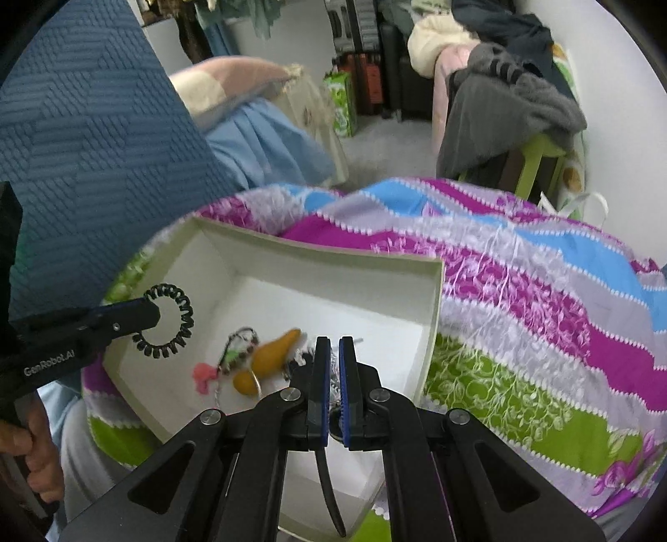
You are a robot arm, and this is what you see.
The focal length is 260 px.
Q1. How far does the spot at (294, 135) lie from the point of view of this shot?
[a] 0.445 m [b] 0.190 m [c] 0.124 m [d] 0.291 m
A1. a

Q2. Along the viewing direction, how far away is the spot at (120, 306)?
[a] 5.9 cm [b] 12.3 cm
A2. b

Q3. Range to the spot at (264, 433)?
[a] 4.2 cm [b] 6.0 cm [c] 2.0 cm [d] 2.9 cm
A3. b

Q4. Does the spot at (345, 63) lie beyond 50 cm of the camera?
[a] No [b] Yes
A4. b

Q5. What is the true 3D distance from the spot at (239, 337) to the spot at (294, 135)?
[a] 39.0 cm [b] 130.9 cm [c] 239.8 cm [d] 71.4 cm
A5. a

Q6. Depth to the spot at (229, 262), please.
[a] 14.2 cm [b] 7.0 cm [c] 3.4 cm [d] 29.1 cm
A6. d

